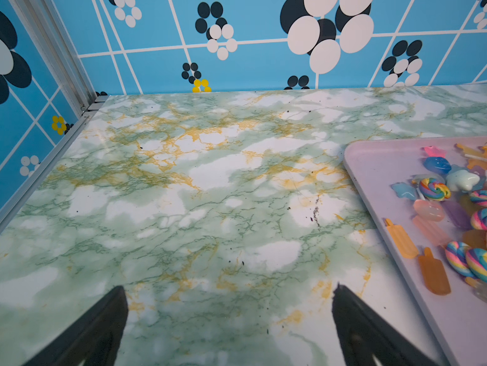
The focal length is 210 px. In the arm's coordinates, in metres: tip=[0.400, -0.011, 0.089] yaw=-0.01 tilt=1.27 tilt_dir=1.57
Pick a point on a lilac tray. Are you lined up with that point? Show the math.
Lilac tray: pixel (475, 332)
Spot straight below the gripper: (228, 339)
Offset right in the picture ≈ 0.173 m
Offset up in the picture ≈ 0.001 m
Picture right, in the arm's axes = (cos(yaw), sin(yaw)) = (cos(-0.01), sin(-0.01)) = (1.000, -0.010)
Picture up, in the arm's axes = (-sin(yaw), cos(yaw)) = (0.010, 1.000)
Move = offset right × picture right + offset up × picture up = 0.173 × (1.000, -0.010) + 0.001 × (0.010, 1.000) = (0.173, -0.001) m
New position = tip + move = (0.400, -0.011) + (0.173, -0.001) = (0.573, -0.012) m
Distance to move = √(0.173² + (-0.001)²) = 0.173 m
Lined up (within 0.02 m)? 0.173 ≥ 0.02, so no
